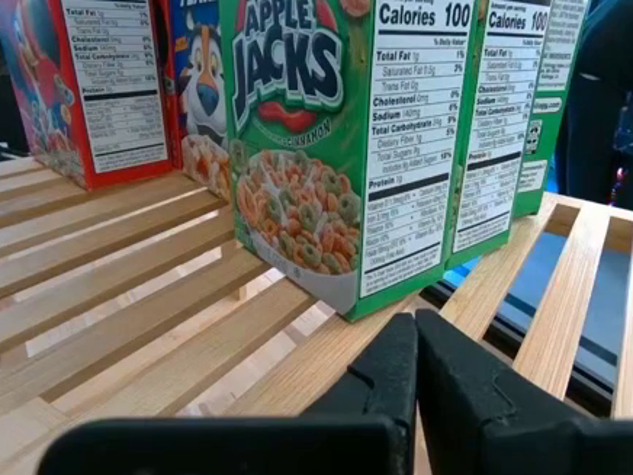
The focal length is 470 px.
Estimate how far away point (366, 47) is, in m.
0.121
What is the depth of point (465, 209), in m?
0.183
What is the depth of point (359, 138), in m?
0.131
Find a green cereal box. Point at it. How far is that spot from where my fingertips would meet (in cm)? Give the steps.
Where the fingertips would meet: at (416, 327), depth ≈ 10.9 cm
Green cereal box: at (343, 53), depth ≈ 12.6 cm
Ahead = object depth - fingertip depth = 12.6 - 10.9 = 1.7 cm
Right of the fingertips ≈ -1.8 cm
Down from the fingertips ≈ -7.1 cm
Straight-line distance = √(ahead² + right² + down²) = √(1.7² + (-1.8)² + (-7.1)²) = 7.5 cm
